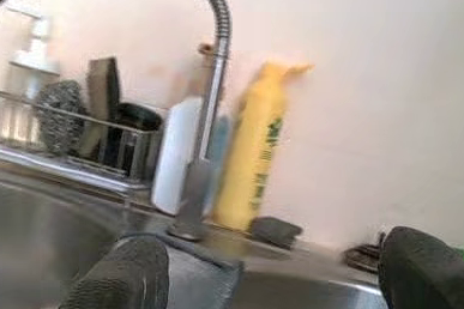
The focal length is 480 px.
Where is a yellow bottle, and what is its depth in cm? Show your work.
Location: (239, 201)
Edges: (225, 225), (283, 65)
Apparent span = √((283 - 225)² + (225 - 65)²) = 170 px
True span ≈ 19.4 cm
Depth = focal length · true span / apparent span = 480 · 19.4 / 170 = 54.8 cm
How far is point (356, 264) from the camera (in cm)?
53.2
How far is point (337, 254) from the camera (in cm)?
57.0
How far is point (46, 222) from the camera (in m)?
0.514
